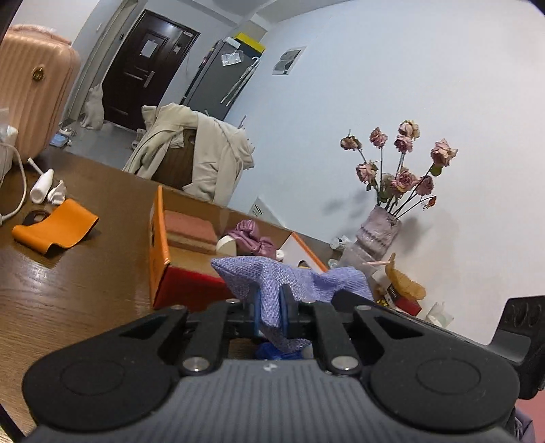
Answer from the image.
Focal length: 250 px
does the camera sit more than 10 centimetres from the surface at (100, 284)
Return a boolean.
true
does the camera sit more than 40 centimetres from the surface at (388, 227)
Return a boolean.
true
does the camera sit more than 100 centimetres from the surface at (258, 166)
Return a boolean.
true
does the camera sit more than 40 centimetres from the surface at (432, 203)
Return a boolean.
true
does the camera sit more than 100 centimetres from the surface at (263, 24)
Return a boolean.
true
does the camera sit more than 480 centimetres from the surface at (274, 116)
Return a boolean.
false
